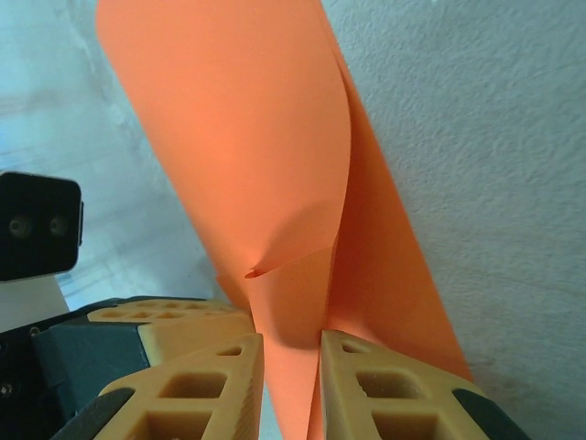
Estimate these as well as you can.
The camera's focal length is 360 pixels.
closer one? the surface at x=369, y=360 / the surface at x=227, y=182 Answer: the surface at x=369, y=360
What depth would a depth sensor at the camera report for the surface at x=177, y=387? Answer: 0.071 metres
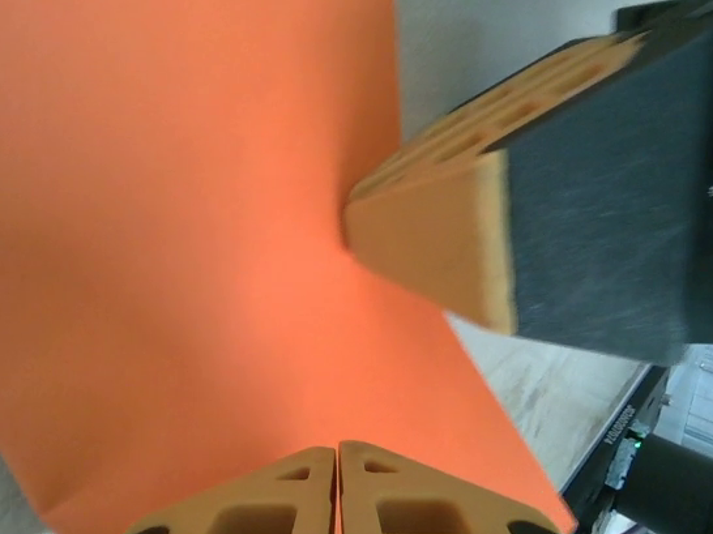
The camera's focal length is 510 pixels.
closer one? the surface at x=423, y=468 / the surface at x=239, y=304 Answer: the surface at x=423, y=468
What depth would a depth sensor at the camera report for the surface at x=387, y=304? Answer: 0.138 metres
